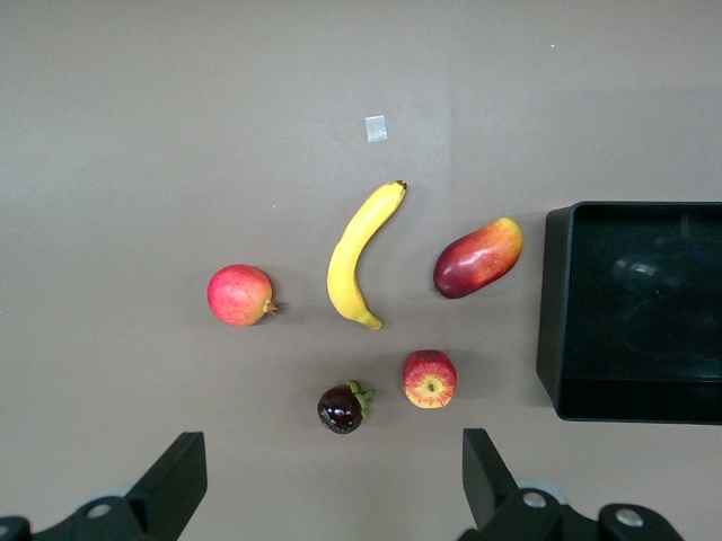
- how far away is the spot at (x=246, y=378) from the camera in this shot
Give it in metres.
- 0.602 metres
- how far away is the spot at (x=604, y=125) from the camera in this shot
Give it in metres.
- 0.521 metres
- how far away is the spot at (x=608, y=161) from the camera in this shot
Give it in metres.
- 0.527 metres
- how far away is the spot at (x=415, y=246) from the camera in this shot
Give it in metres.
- 0.558 metres
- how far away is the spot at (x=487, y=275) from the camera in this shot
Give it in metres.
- 0.503 metres
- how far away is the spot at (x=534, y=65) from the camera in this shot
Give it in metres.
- 0.515 metres
